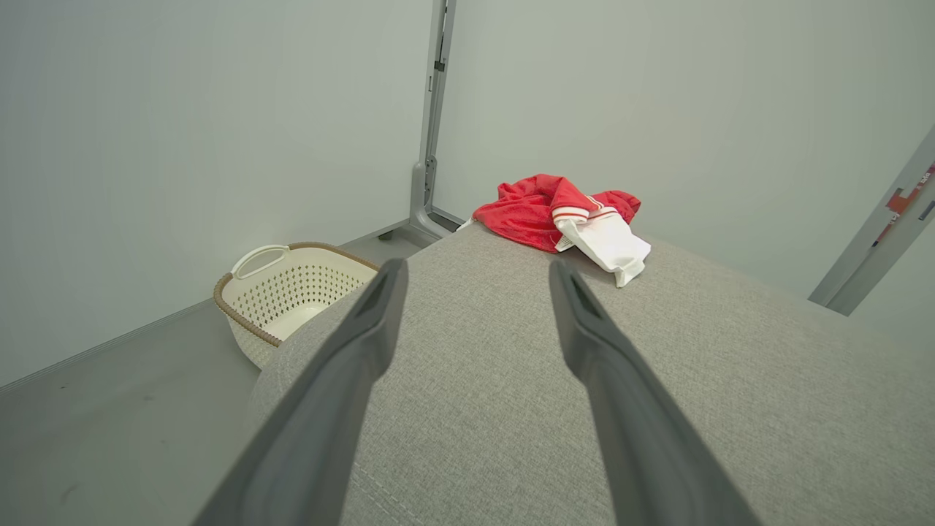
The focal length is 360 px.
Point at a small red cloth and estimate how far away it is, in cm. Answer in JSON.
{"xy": [514, 216], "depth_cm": 44.9}
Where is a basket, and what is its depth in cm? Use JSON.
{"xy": [274, 296], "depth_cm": 73.0}
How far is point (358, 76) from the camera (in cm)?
72.4
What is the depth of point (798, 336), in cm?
34.1
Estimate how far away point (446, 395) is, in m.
0.251
